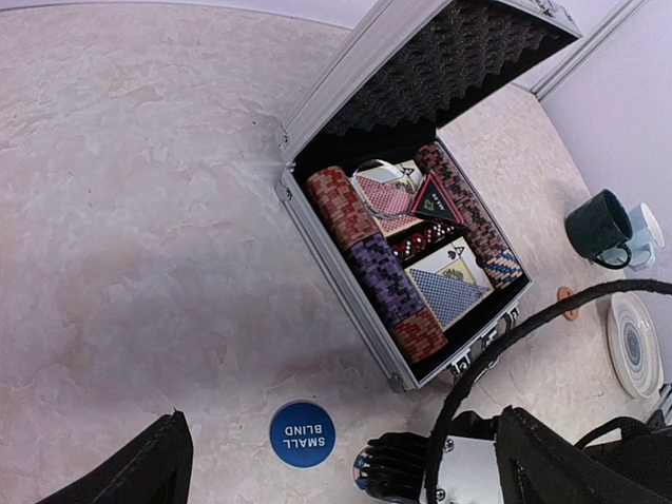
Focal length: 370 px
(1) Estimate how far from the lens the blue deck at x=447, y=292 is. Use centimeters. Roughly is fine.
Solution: It's roughly 32 cm from the lens.
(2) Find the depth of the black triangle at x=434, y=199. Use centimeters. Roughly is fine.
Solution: Its depth is about 36 cm.
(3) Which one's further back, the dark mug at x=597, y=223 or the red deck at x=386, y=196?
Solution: My answer is the dark mug.
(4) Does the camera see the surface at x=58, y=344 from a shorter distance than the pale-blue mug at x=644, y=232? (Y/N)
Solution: Y
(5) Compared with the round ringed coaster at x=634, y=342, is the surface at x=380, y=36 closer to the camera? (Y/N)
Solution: Y
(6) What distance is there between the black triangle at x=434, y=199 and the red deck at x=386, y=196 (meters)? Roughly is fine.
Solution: 0.06 m or so.
